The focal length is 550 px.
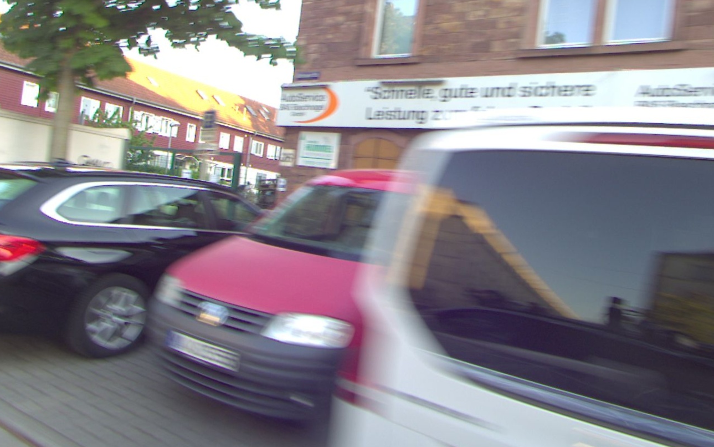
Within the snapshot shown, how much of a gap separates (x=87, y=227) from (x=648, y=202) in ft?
13.0

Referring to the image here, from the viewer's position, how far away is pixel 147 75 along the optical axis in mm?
39083

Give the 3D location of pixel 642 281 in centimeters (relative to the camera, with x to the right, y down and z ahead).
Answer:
(74, 14, 140)

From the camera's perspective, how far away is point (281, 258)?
155 inches

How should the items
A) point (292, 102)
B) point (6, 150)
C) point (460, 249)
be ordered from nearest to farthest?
point (460, 249), point (6, 150), point (292, 102)

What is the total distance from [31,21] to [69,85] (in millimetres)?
1175

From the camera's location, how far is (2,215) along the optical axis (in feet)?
12.9

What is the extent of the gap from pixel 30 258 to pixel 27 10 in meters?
5.17

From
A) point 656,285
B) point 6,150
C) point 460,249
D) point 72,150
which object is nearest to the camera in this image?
point 656,285

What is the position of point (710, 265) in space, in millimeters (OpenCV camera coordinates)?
(905, 104, 1382)

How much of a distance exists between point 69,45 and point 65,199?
11.6 ft

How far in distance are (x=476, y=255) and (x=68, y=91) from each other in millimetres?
7032

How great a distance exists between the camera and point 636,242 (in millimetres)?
1484

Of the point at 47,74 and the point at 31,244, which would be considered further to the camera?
the point at 47,74

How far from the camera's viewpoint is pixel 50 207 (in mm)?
4131

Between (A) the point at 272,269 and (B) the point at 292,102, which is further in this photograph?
(B) the point at 292,102

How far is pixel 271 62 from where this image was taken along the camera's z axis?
23.3 ft

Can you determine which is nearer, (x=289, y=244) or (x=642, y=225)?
(x=642, y=225)

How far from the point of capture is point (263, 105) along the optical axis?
51532 mm

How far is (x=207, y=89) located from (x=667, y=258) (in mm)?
46739

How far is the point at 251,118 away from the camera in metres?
46.2

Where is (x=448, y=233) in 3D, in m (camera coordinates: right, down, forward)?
(0.30, 0.03, 1.75)

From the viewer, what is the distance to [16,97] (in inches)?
1149
